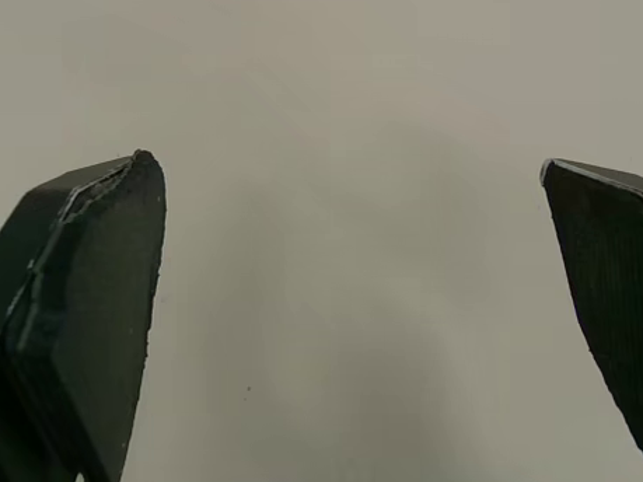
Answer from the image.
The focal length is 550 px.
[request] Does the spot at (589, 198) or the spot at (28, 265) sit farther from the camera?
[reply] The spot at (589, 198).
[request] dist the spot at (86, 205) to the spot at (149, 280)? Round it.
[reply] Around 0.02 m.
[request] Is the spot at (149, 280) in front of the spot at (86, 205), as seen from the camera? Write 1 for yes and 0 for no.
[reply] 0
